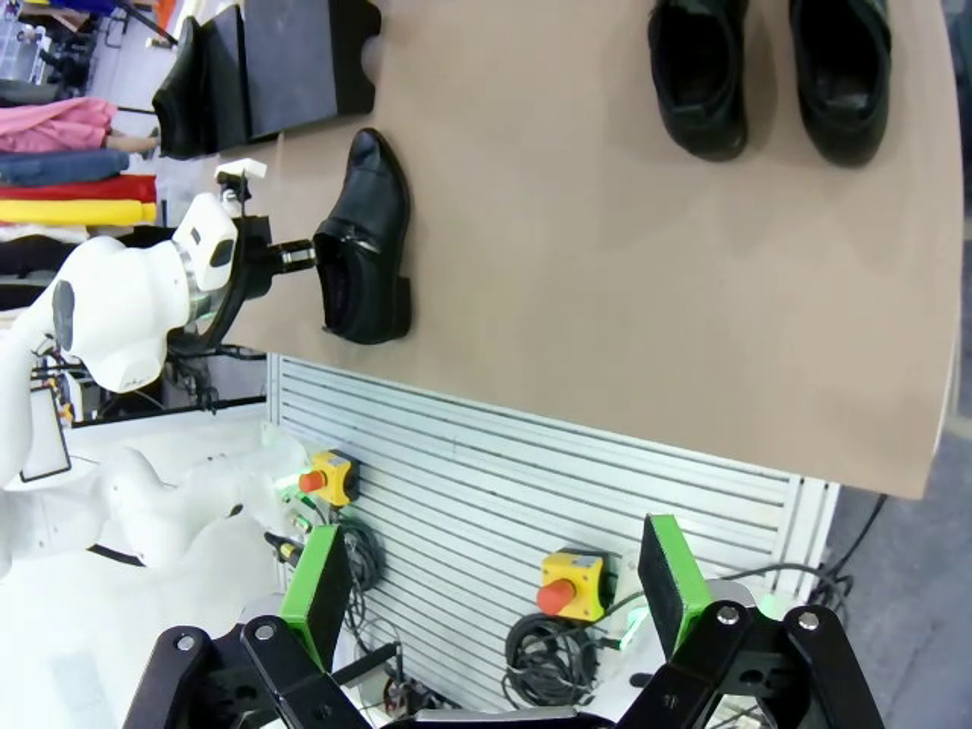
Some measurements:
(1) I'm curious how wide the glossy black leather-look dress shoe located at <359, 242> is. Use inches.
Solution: 4.1 inches.
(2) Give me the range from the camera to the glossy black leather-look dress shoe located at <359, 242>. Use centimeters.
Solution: 59.7 centimeters.
